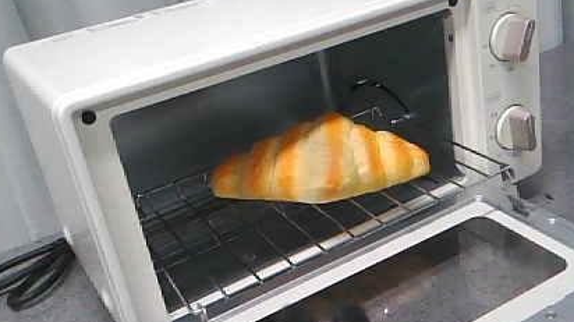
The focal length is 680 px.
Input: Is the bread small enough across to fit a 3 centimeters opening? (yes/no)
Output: no
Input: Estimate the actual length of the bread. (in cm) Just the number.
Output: 14.1
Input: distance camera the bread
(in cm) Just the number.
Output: 45.7
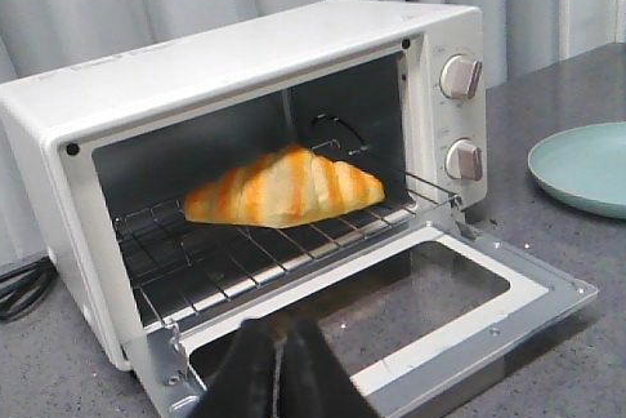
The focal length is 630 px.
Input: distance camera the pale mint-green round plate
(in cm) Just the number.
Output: 63.6
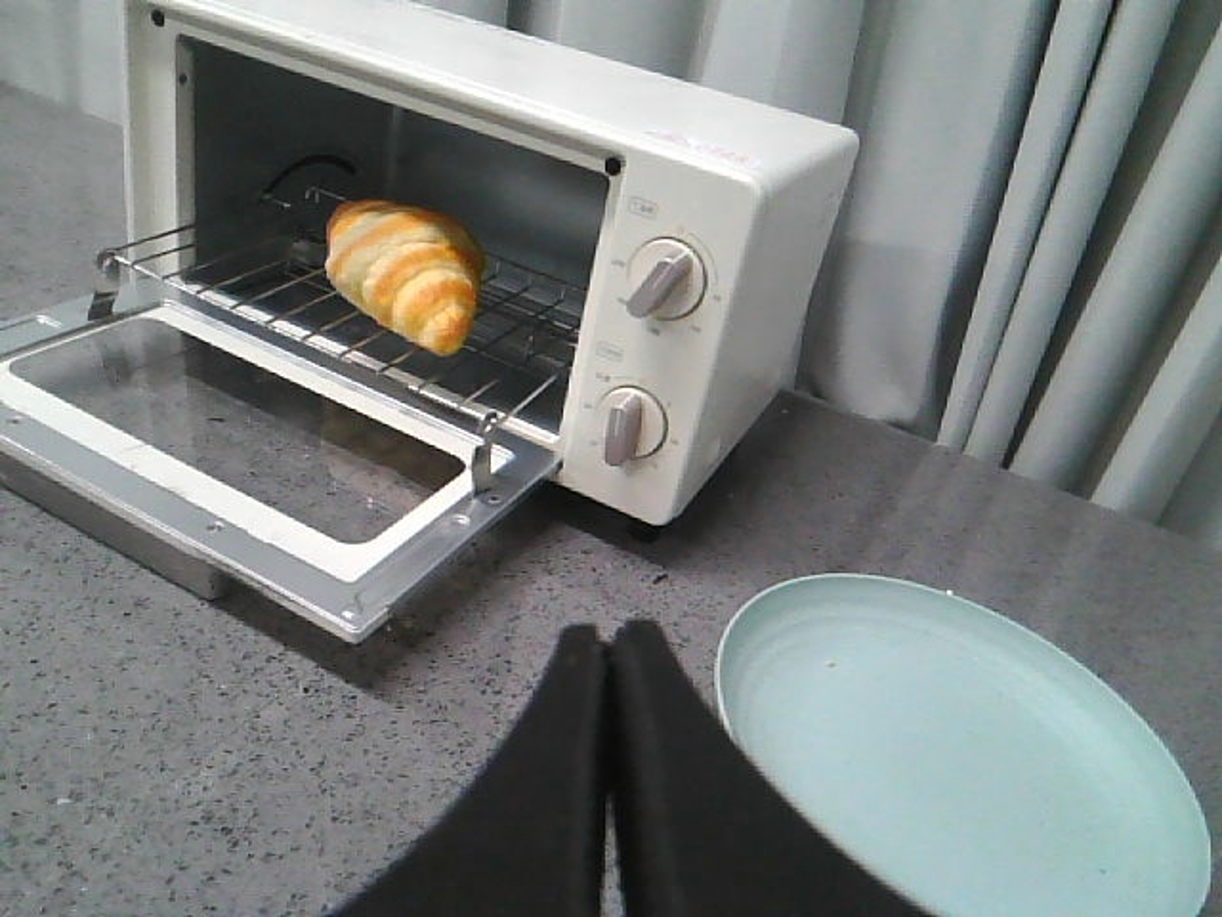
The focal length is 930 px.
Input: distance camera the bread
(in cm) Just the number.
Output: 48.1
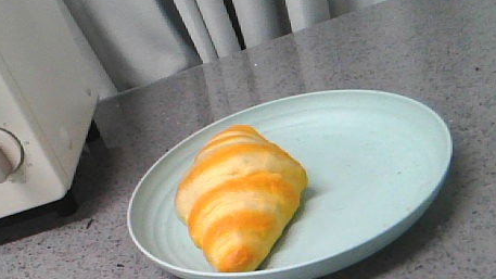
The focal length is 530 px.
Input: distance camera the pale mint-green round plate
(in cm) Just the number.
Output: 35.3
